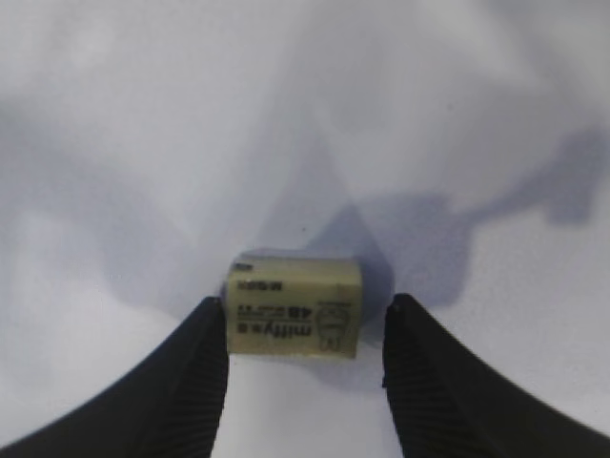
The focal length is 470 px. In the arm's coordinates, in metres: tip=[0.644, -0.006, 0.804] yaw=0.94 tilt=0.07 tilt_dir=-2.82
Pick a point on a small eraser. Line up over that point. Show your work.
Small eraser: pixel (294, 320)
Going straight down, the gripper lands at: (302, 309)
Gap right in the image ≈ -0.002 m
Gap up in the image ≈ 0.004 m
Image right, in the arm's axes = (cos(yaw), sin(yaw)) = (cos(0.94), sin(0.94)) = (0.590, 0.808)
Image up, in the arm's axes = (-sin(yaw), cos(yaw)) = (-0.808, 0.590)
Move = gap right × image right + gap up × image up = -0.002 × (0.590, 0.808) + 0.004 × (-0.808, 0.590) = (-0.004, 0.001) m
Target = tip + move = (0.644, -0.006) + (-0.004, 0.001) = (0.640, -0.005) m
Distance to move = √((-0.004)² + 0.001²) = 0.004 m
Already lined up (within 0.02 m)? 0.004 < 0.02, so yes
